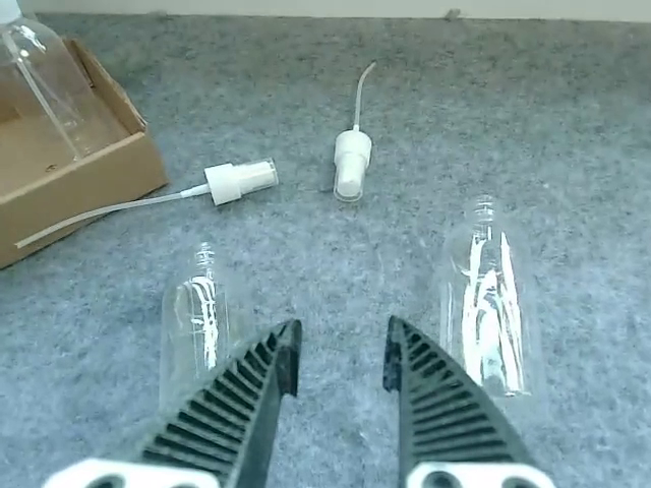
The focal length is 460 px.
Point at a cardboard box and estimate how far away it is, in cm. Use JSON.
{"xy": [46, 188], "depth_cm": 24.4}
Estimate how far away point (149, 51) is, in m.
0.394
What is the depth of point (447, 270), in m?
0.241
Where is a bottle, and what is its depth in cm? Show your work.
Pixel: (489, 327)
Edges: (441, 307), (535, 297)
Size in pixels = sqrt((535 - 441)**2 + (307 - 297)**2) = 95 px
True size ~ 4.7 cm
Depth = focal length * true size / size in pixels = 460 * 4.7 / 95 = 22.8 cm
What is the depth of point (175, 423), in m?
0.085
